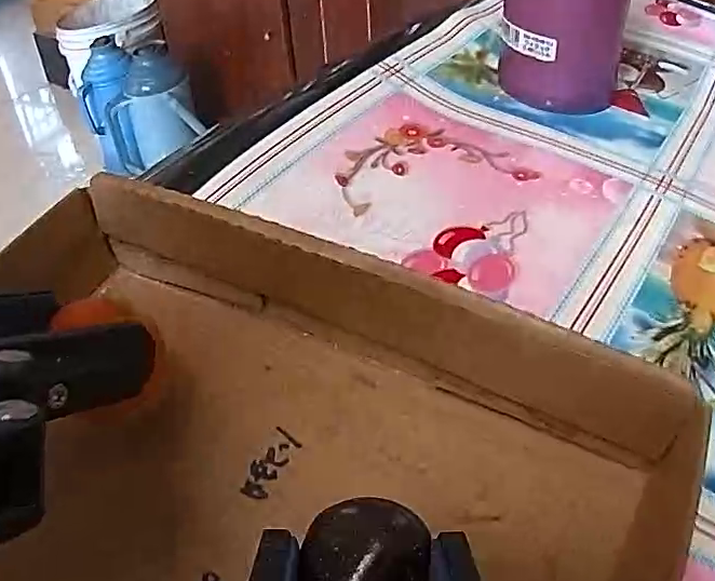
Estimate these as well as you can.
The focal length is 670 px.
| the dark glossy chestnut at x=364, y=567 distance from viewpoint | 11 cm |
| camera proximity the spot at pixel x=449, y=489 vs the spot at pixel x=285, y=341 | the spot at pixel x=449, y=489 |
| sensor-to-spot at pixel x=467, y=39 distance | 36 cm |
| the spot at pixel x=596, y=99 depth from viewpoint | 31 cm |
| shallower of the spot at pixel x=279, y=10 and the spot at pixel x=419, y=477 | the spot at pixel x=419, y=477 |
